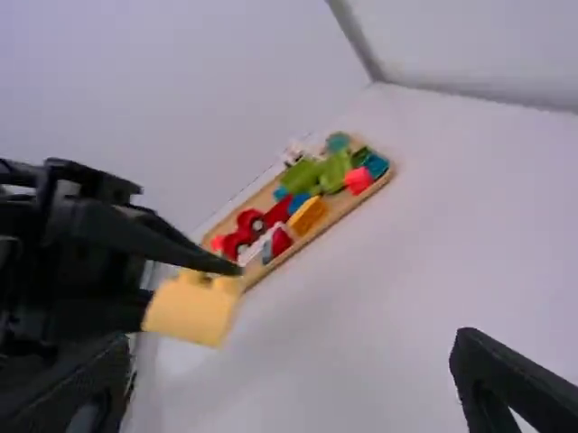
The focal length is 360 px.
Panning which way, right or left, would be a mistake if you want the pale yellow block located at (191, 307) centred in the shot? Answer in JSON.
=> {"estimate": "right"}
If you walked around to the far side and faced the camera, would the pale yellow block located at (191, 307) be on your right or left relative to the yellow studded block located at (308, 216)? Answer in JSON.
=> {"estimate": "right"}
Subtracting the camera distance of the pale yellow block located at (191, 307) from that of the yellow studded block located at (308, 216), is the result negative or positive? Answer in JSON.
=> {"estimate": "positive"}
